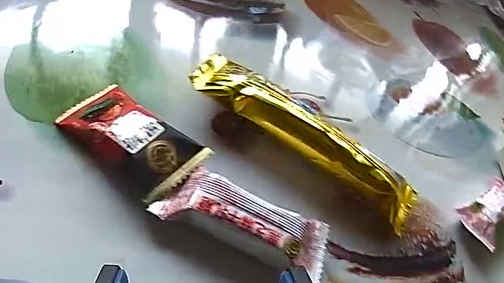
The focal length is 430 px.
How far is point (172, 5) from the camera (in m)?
0.260
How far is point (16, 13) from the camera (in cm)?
22.6
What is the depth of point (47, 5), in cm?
23.5
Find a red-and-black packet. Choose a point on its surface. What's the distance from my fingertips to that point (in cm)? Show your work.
Where the fingertips would meet: at (198, 281), depth ~ 13.1 cm
Red-and-black packet: at (123, 134), depth ~ 17.9 cm
Forward = object depth - fingertip depth = 17.9 - 13.1 = 4.8 cm
Right of the fingertips ~ -3.2 cm
Down from the fingertips ~ -5.0 cm
Straight-line distance = sqrt(forward**2 + right**2 + down**2) = sqrt(4.8**2 + (-3.2)**2 + (-5.0)**2) = 7.6 cm
